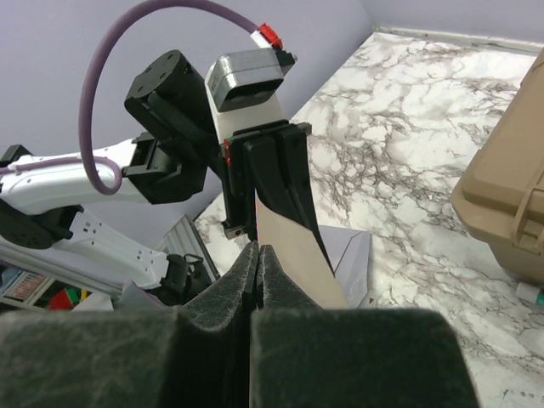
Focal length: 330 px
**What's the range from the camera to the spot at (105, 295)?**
94.7 centimetres

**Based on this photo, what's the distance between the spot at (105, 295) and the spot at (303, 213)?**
89.1 centimetres

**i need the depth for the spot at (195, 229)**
90.2 centimetres

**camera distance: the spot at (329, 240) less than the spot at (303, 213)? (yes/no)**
No

